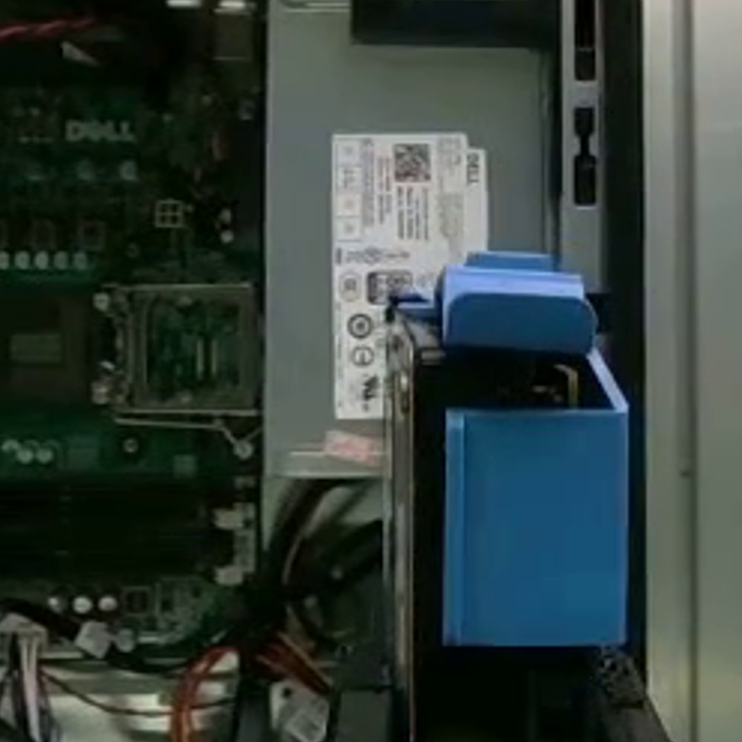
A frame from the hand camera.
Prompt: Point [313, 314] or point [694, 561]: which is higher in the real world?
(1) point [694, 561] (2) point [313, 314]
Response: 2

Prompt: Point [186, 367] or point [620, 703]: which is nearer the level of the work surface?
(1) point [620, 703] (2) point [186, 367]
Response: 2

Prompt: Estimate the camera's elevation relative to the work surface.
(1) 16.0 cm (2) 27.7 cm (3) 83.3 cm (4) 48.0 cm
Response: 4

